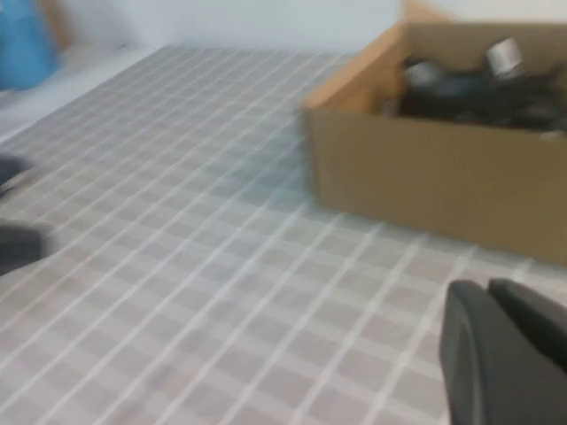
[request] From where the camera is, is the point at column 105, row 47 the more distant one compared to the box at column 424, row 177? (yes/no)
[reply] Yes.
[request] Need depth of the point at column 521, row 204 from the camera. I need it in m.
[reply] 0.436 m or so.
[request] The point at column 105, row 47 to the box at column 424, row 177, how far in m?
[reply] That's roughly 1.094 m.
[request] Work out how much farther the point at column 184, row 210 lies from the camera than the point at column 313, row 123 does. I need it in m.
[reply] Something like 0.144 m.
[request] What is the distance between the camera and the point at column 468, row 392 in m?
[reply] Depth: 0.098 m.
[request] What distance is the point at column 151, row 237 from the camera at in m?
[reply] The camera is 0.632 m from the point at column 151, row 237.
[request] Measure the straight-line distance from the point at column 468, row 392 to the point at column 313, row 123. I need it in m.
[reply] I'd say 0.441 m.
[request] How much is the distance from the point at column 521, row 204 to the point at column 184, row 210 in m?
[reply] Around 0.387 m.
